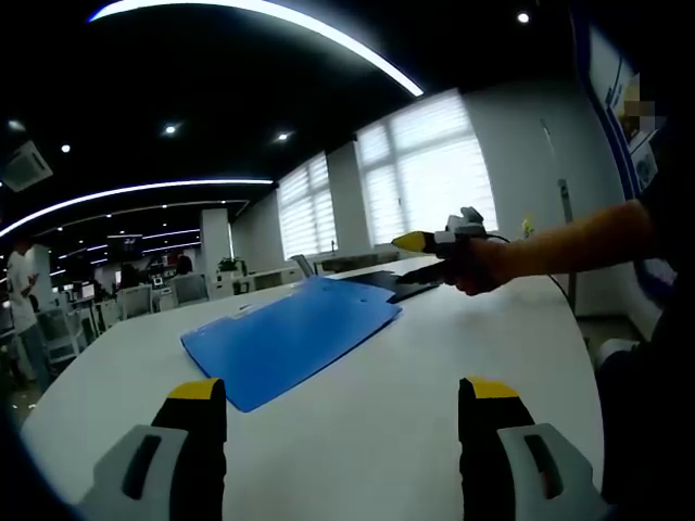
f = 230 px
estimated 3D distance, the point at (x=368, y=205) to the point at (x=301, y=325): 3.0 m
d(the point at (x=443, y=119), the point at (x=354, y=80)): 1.2 m
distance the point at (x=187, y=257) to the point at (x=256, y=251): 3.5 m
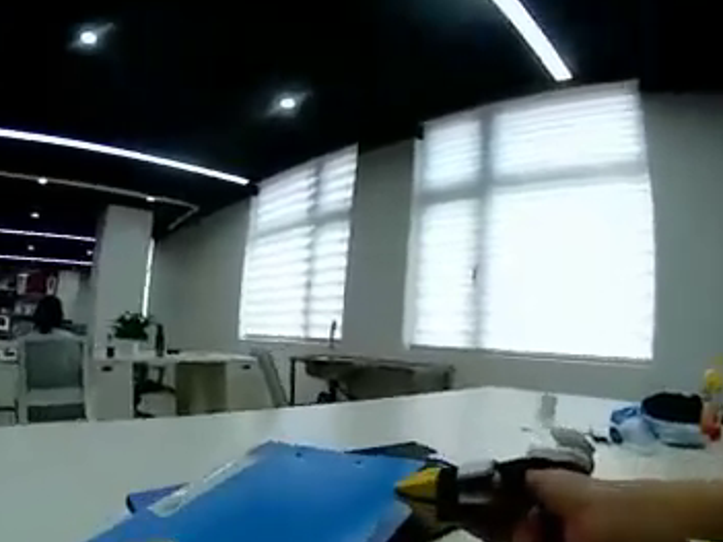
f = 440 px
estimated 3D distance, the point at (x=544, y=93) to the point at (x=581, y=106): 0.3 m
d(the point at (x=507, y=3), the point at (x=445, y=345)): 2.2 m
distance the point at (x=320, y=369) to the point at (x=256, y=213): 2.5 m
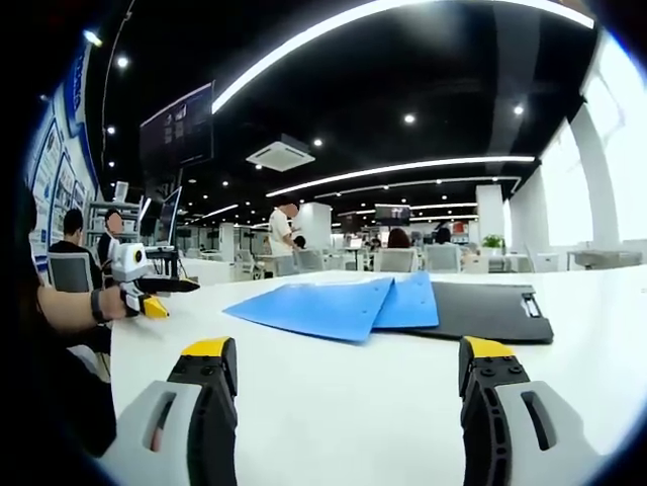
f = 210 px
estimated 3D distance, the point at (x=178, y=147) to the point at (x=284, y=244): 2.0 m
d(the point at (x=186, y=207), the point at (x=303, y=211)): 3.4 m
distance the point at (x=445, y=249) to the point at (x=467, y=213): 3.6 m
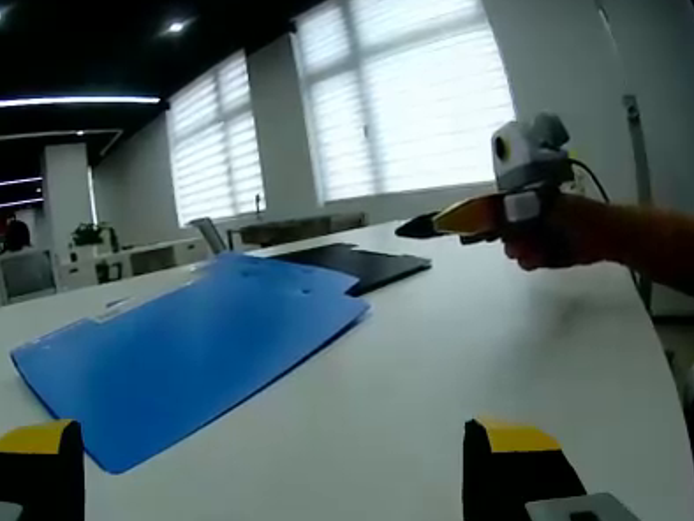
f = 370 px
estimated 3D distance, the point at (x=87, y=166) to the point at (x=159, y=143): 1.7 m
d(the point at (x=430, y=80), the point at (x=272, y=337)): 2.5 m
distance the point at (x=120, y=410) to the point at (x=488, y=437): 0.2 m
